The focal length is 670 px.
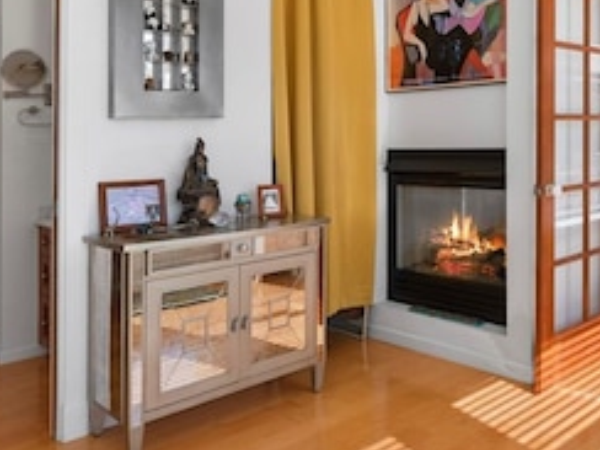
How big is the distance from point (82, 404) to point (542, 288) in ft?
6.66

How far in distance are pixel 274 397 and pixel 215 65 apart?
1.60m

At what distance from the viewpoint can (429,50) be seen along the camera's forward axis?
12.3ft

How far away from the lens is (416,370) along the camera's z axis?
3.59 m

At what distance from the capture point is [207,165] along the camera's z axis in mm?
3447

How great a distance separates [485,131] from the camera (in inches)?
138

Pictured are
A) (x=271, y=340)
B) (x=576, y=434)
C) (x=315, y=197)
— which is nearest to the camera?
(x=576, y=434)

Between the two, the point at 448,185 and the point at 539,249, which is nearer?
the point at 539,249

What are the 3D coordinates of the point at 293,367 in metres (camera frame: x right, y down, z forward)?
(0.01, 0.64, 3.30)

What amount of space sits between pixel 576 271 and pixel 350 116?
1547mm

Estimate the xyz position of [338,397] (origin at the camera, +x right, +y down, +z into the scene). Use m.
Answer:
(0.22, 0.79, 3.33)

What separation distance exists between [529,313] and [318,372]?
3.44ft

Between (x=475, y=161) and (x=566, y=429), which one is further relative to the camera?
(x=475, y=161)

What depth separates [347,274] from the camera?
3.97 meters

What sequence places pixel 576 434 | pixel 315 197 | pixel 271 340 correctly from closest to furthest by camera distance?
pixel 576 434 → pixel 271 340 → pixel 315 197

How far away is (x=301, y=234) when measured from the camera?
324 centimetres

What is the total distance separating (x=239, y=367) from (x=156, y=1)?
1.67m

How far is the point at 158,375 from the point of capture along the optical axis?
2.95 m

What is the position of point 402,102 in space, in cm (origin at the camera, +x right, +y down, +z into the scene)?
(63, -75, 401)

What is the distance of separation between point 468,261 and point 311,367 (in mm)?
1003

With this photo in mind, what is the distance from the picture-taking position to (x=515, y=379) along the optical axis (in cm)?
329

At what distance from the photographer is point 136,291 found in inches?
113
